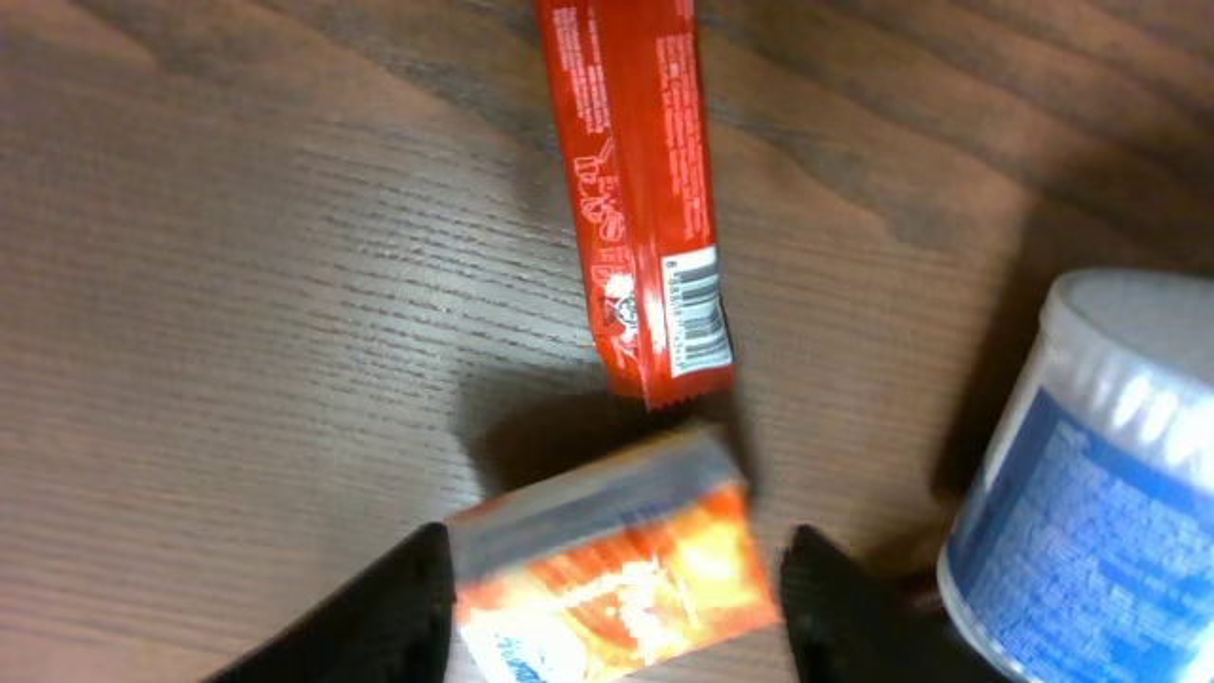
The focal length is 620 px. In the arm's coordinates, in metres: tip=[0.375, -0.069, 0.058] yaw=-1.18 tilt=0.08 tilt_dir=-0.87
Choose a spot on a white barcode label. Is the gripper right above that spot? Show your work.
White barcode label: pixel (702, 351)
Spot straight below the gripper: (588, 362)
Gap right in the picture: about 0.028 m
Gap up in the picture: about 0.007 m
Picture right, in the arm's axes = (cos(yaw), sin(yaw)) = (cos(-1.18), sin(-1.18)) = (0.381, -0.925)
Picture up, in the arm's axes = (-sin(yaw), cos(yaw)) = (0.925, 0.381)
Move = gap right * picture right + gap up * picture up = 0.028 * (0.381, -0.925) + 0.007 * (0.925, 0.381) = (0.017, -0.023) m
Target = tip + move = (0.375, -0.069) + (0.017, -0.023) = (0.392, -0.092) m
Length of the move = sqrt(0.017^2 + (-0.023)^2) = 0.029 m
Lined up (within 0.02 m)? 0.029 >= 0.02, so no
